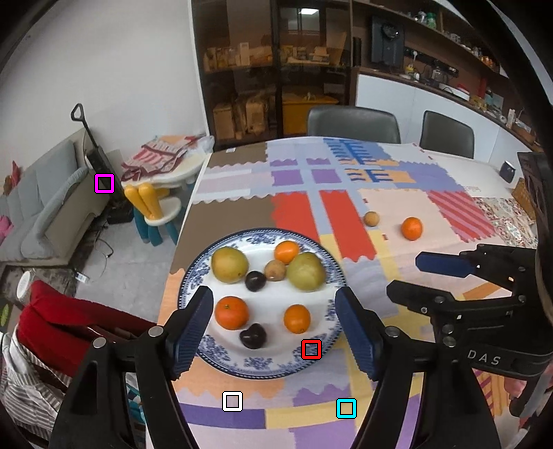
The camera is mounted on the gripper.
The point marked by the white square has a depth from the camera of 17.2 cm.
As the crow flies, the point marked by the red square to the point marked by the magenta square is 189.4 cm.
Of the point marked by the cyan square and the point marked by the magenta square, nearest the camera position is the point marked by the cyan square.
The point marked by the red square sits 20.2 cm from the camera.
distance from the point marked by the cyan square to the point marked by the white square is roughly 12.2 cm
